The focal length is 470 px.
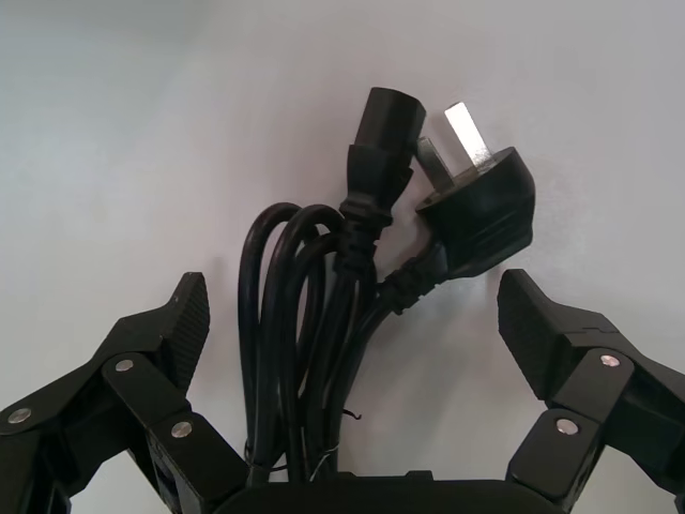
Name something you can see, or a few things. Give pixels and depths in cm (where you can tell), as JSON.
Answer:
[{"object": "chunky plug", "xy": [477, 197], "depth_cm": 13.3}, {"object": "power cord", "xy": [340, 290]}]

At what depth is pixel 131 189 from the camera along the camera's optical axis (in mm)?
153

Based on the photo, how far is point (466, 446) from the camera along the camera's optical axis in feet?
0.55

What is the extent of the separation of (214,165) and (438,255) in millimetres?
76

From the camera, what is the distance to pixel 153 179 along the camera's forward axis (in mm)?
153

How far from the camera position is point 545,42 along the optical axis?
14.6cm

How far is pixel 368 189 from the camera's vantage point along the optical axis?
5.16 inches

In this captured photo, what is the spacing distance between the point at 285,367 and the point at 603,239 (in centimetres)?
10.9

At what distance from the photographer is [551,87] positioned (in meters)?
0.15

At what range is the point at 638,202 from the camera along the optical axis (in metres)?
0.15

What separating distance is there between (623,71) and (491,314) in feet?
0.28

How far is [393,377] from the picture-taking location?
6.41 inches

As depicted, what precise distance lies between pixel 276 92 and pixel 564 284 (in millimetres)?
113

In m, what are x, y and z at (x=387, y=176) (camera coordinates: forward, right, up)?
(0.129, 0.012, 0.022)

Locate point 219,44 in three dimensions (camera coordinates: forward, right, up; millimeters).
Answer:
(148, -39, 68)
